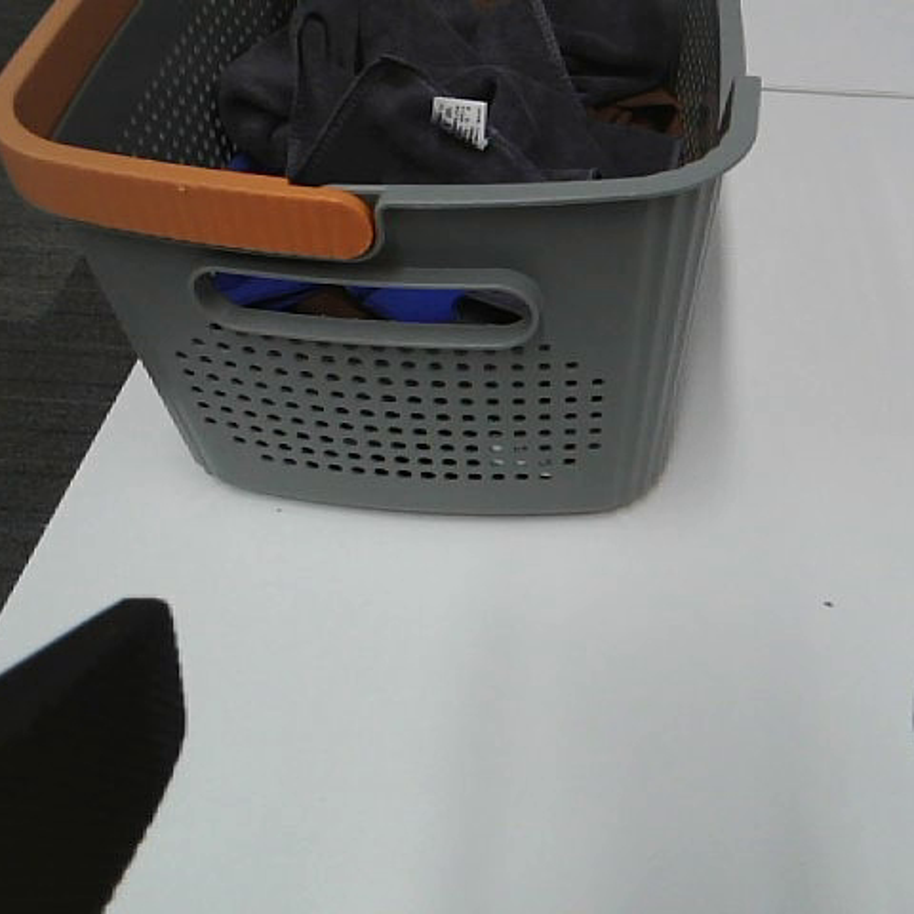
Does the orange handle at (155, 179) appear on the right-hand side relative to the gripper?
No.
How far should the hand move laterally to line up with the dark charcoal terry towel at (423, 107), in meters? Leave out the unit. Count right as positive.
-0.054
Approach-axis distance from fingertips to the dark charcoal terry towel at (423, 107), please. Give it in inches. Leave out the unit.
13.9
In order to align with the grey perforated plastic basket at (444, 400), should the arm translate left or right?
left
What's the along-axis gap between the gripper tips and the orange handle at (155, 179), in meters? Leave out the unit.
0.192
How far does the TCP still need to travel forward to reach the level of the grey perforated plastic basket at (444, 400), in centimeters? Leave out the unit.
24.3
